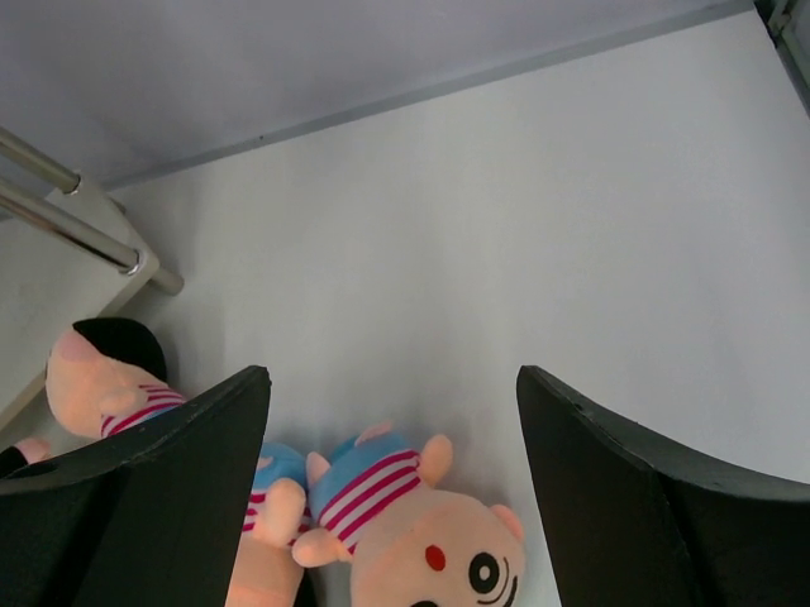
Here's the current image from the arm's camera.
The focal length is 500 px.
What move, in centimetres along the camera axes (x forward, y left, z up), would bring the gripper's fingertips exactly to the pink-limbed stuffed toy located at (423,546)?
(14.6, -1.5, -12.3)

